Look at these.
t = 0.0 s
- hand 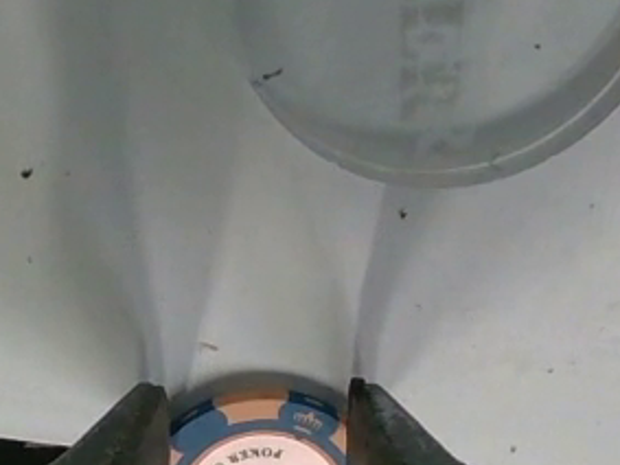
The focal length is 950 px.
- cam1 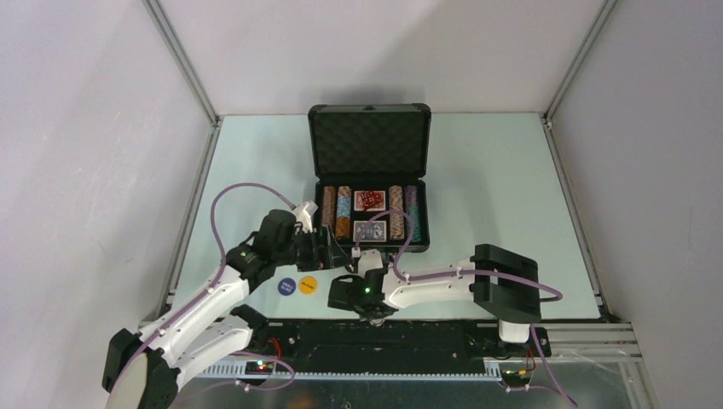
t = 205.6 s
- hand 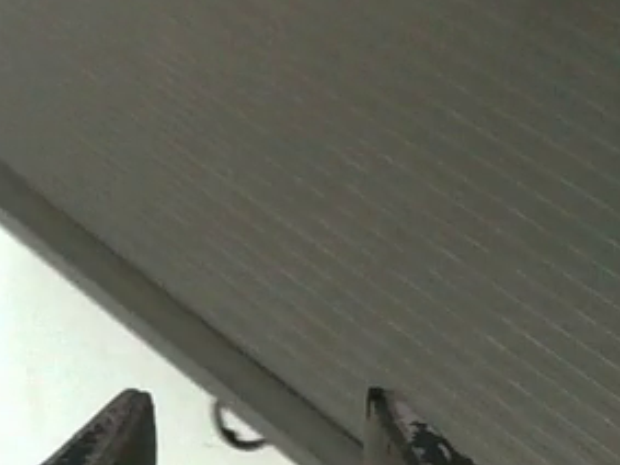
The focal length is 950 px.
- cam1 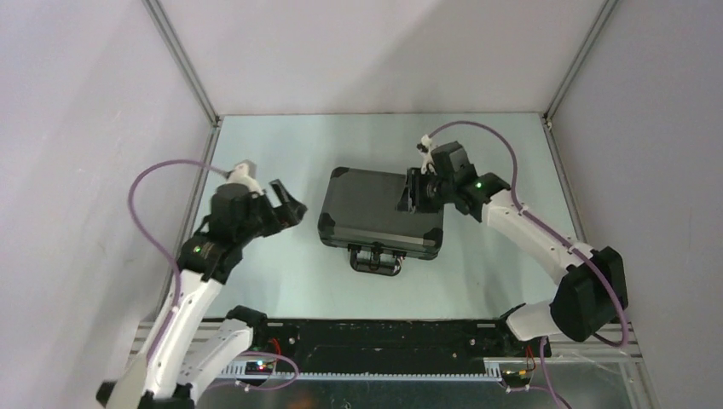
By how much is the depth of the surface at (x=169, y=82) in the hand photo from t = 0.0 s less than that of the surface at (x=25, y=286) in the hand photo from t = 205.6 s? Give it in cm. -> 27.6 cm.
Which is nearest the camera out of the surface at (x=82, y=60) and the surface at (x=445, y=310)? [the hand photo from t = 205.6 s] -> The surface at (x=445, y=310).
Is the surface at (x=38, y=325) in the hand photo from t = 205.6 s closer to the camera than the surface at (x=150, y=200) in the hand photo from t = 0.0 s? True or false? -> False.
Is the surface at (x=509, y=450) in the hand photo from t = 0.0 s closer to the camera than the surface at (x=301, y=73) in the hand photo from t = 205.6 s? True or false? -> True.
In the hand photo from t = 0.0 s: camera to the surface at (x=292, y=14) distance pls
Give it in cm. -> About 12.2 cm.
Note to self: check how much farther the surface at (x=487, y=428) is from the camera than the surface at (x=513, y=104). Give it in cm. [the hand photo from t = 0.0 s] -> About 2.7 cm.
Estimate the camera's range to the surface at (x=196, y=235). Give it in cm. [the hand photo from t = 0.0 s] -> About 13.8 cm.
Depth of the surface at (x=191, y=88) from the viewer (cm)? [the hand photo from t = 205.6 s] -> About 29.7 cm.
